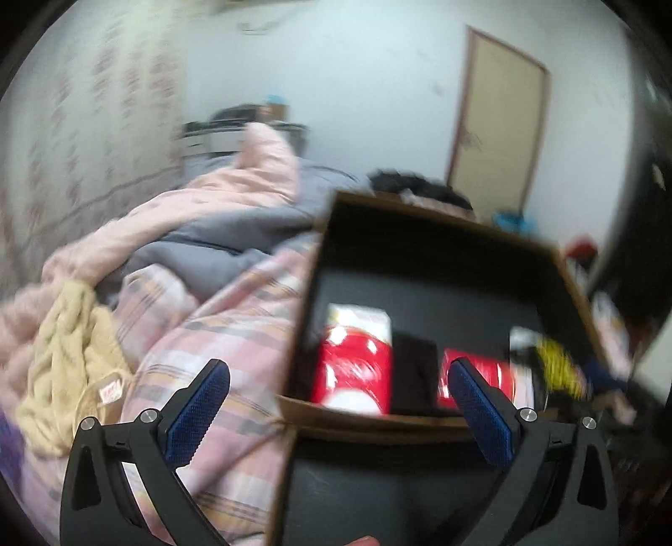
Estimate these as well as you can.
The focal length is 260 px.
is the camera less than 0.3 m away from pixel (x=429, y=451)
a. Yes b. No
a. Yes
Find the depth of pixel (x=534, y=171).
a. 4.25 m b. 0.92 m c. 1.98 m
c. 1.98 m
What is the depth value of pixel (x=539, y=366)?
a. 0.29 m b. 0.20 m c. 0.43 m d. 0.14 m
b. 0.20 m
Tell me the distance between pixel (x=455, y=188) and pixel (x=429, y=451).
a. 5.22 m b. 2.49 m
b. 2.49 m
